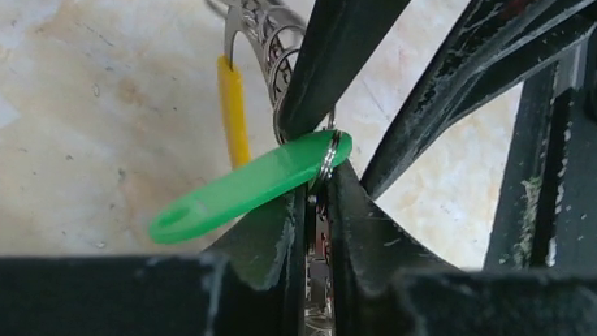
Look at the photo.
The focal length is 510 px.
**Question:** Rejecting the object shown lower in the frame, which of the green tag at (291,164) or the yellow tag at (230,93) would be chosen?
**Answer:** the yellow tag

**Question:** A horizontal line sweeps down the photo from the top edge. Which of the green tag at (291,164) or the yellow tag at (230,93) does it touch first?
**Answer:** the yellow tag

